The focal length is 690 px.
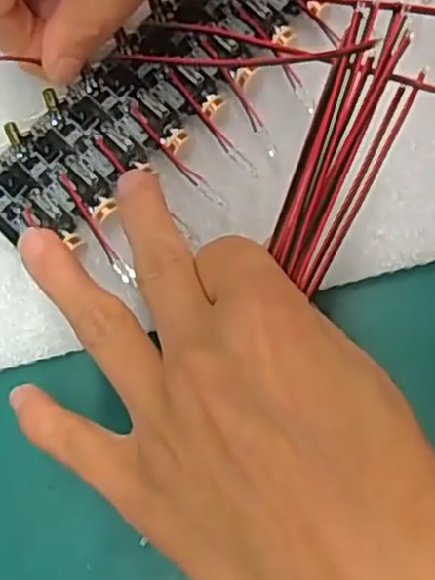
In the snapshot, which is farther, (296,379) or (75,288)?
(75,288)

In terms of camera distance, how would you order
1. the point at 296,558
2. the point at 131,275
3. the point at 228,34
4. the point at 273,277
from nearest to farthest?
the point at 296,558, the point at 273,277, the point at 131,275, the point at 228,34

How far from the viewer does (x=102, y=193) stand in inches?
8.65

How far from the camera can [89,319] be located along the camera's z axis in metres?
0.178

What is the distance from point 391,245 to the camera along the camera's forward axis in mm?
216

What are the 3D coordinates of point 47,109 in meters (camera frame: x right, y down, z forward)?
(-0.055, -0.058, 0.228)

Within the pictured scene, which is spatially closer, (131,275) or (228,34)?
(131,275)

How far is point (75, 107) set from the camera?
22.7 centimetres

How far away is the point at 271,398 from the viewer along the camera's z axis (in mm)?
141

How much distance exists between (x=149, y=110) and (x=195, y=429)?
0.118 m

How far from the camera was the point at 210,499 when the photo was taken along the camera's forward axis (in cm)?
14.6

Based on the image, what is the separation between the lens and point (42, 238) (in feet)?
0.635

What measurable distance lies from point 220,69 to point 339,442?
13.6 cm

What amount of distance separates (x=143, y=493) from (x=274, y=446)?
0.121 ft

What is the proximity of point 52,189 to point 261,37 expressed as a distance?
8.3cm

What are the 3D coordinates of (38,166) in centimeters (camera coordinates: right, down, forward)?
(-5.7, -3.9, 22.4)

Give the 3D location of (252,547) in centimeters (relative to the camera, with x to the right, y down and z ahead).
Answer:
(0.7, 5.3, 14.0)

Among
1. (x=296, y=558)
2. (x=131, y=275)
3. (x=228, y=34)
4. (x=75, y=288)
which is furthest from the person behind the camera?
(x=228, y=34)

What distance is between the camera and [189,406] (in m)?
0.151

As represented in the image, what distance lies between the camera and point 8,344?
0.714ft

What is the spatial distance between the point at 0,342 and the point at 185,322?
83 mm

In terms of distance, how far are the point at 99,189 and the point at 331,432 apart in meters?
0.118
